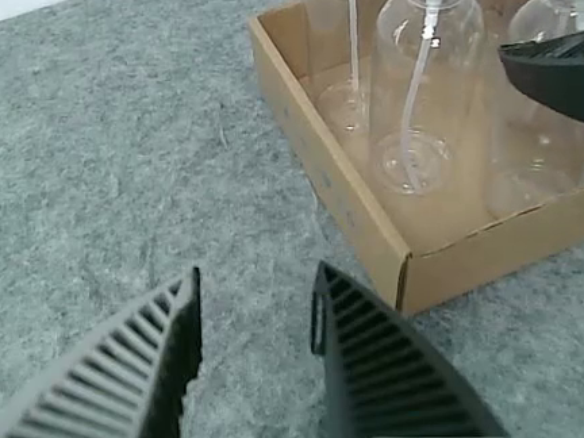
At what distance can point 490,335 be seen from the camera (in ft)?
0.84

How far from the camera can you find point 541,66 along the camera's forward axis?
0.21 m

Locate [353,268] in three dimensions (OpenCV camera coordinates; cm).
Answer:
(2.8, 2.3, 28.5)

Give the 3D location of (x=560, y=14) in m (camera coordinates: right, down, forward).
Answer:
(0.100, -0.076, 0.228)

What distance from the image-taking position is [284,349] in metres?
0.27

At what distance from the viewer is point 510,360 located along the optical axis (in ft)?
0.82

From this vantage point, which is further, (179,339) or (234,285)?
(234,285)

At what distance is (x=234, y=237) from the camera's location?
12.06 inches

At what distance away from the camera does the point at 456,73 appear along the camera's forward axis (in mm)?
271

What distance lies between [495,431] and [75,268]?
26.2cm

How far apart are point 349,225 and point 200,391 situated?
0.316ft

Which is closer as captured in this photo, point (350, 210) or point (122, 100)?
point (350, 210)

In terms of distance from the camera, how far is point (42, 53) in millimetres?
416

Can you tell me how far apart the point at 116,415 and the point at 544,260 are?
9.06 inches

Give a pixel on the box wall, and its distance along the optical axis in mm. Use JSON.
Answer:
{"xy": [484, 249], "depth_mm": 247}

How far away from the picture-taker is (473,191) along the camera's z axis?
0.31m

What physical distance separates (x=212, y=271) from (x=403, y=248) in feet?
0.34

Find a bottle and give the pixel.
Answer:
[419, 60]
